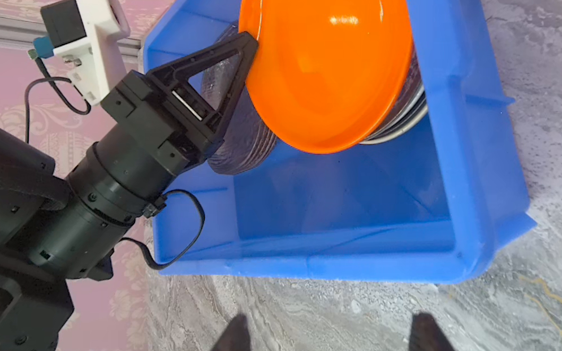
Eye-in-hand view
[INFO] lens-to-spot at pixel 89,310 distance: 787 mm
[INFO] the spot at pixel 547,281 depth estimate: 210 mm
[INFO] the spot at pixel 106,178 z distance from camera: 278 mm
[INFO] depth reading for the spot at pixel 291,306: 410 mm
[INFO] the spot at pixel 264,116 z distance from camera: 286 mm
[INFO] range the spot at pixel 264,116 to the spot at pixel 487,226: 180 mm
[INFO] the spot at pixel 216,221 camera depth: 461 mm
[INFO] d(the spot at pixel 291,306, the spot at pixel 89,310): 529 mm
